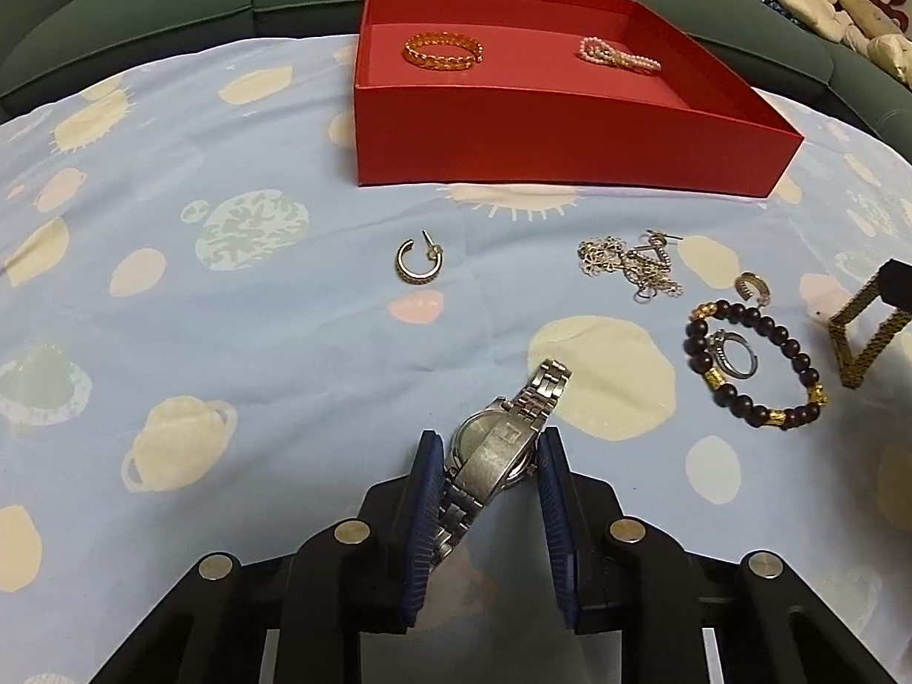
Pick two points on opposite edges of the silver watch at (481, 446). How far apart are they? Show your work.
Physical size: about 2.3 cm
Endpoints: (460, 425), (516, 482)
Apparent size = sqrt((516 - 460)^2 + (482 - 425)^2) = 80 px
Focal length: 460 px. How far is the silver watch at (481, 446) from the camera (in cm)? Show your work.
Distance from the camera = focal length * physical size / apparent size = 460 * 2.3 / 80 = 13.2 cm
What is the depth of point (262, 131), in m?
0.210
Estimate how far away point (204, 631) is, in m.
0.046
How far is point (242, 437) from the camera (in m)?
0.122
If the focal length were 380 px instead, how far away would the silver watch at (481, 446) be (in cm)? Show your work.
Distance from the camera = focal length * physical size / apparent size = 380 * 2.3 / 80 = 10.9 cm
